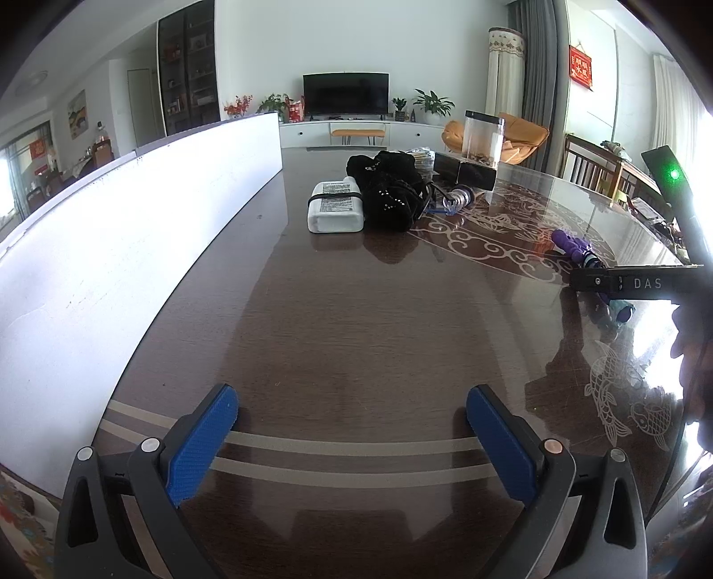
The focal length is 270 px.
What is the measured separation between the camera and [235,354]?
14.0 centimetres

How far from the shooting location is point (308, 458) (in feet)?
0.33

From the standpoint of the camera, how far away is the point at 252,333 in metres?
0.15

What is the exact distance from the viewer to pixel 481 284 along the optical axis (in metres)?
0.18

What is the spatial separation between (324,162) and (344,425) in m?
0.45

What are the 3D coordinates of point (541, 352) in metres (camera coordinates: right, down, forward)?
(0.115, 0.027, 0.135)

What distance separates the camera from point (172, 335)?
14.9cm

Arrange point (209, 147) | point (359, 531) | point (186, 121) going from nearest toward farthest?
point (359, 531) < point (209, 147) < point (186, 121)

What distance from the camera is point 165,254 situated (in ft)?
0.56

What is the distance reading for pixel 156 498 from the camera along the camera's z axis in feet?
0.14

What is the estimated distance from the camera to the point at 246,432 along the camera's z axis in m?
0.11

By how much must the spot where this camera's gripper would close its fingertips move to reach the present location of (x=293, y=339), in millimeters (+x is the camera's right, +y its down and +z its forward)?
(-31, -18, 17)

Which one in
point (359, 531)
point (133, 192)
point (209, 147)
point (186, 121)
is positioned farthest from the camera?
point (186, 121)

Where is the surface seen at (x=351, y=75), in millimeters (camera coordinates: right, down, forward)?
(20, -2380, 2072)

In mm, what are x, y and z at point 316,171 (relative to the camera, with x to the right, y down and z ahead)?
(-53, -215, 392)

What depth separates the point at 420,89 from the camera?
6.996ft

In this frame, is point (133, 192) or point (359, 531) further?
point (133, 192)

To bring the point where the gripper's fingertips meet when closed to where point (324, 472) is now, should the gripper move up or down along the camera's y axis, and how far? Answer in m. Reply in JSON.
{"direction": "down", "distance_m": 0.031}

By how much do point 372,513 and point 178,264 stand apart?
8.30 inches

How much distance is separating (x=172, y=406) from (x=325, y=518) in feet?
0.30

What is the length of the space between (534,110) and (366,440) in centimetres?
309.6

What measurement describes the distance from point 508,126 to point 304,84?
2.06 metres

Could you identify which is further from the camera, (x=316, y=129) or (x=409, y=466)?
(x=316, y=129)

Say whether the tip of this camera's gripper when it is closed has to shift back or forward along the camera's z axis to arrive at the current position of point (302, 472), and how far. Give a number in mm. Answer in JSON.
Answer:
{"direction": "back", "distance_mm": 35}

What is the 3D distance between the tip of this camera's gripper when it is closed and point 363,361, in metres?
0.01

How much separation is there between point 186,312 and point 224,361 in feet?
0.19
